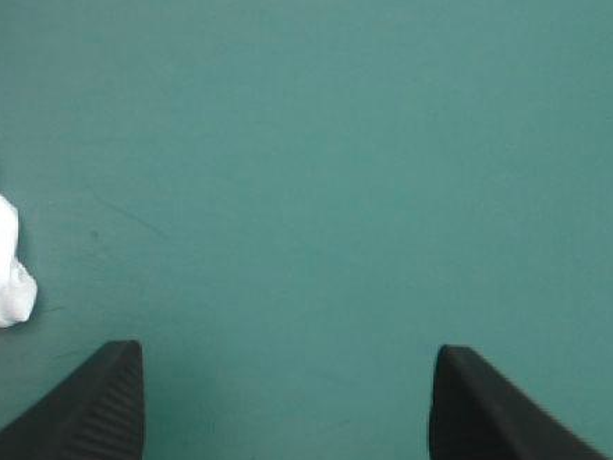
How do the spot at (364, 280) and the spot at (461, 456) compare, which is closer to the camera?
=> The spot at (461, 456), by the look of it.
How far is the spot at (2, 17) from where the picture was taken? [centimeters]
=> The spot at (2, 17) sits about 33.4 cm away.
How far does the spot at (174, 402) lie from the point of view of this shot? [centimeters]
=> Depth: 31.9 cm.
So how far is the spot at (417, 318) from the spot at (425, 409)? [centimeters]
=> It's about 4.5 cm.
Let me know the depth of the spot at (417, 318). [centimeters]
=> Looks like 35.7 cm.
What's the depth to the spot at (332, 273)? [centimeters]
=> It's about 35.0 cm away.
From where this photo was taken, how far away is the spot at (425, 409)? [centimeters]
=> Maybe 34.9 cm.
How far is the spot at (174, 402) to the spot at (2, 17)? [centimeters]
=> It comes to 20.5 cm.
